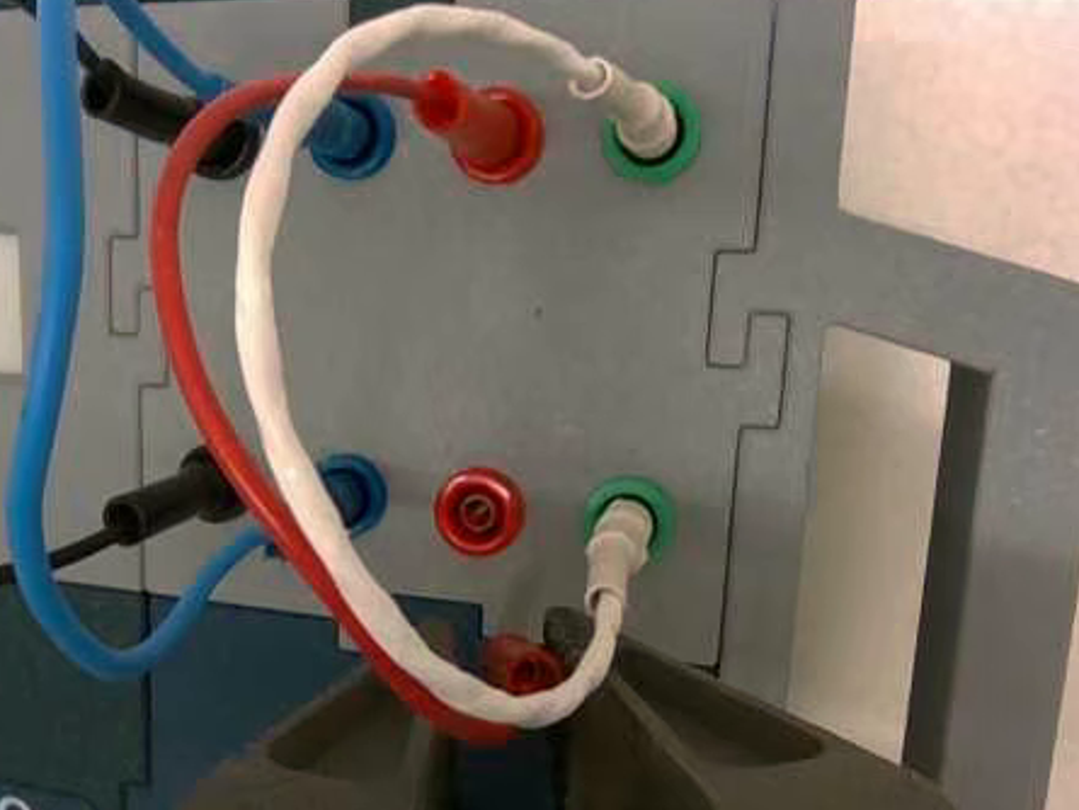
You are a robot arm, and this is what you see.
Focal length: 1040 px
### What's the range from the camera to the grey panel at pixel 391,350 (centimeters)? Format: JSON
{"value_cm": 16}

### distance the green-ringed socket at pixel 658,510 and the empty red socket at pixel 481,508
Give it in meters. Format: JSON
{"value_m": 0.03}

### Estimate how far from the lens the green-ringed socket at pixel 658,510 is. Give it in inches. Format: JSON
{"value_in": 6}

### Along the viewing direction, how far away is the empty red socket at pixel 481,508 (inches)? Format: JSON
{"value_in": 6}

